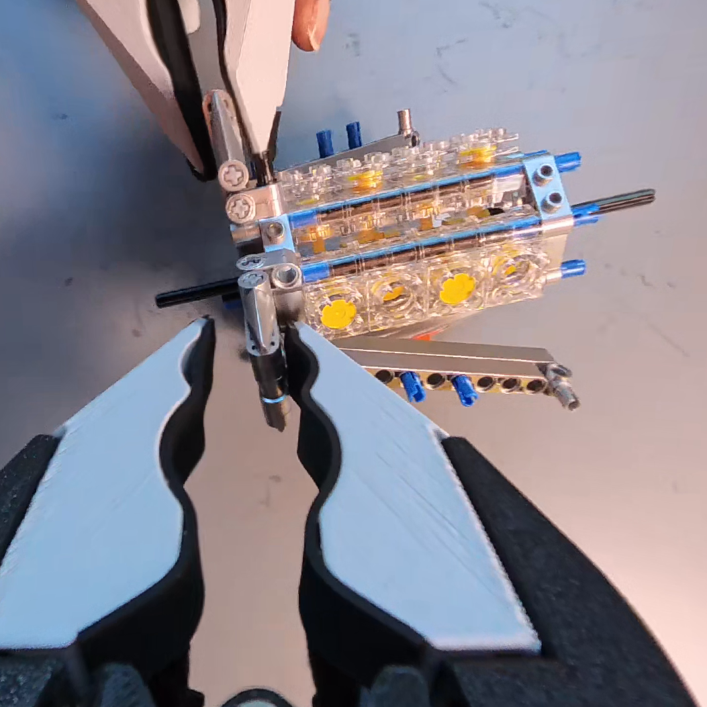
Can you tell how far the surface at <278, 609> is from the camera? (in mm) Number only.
196
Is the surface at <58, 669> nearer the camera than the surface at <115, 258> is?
yes
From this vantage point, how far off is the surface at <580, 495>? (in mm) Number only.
233
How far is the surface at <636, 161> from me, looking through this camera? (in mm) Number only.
272
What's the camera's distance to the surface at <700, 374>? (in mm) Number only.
257
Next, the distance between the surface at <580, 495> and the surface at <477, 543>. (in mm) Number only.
172
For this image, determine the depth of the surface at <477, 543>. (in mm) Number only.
79
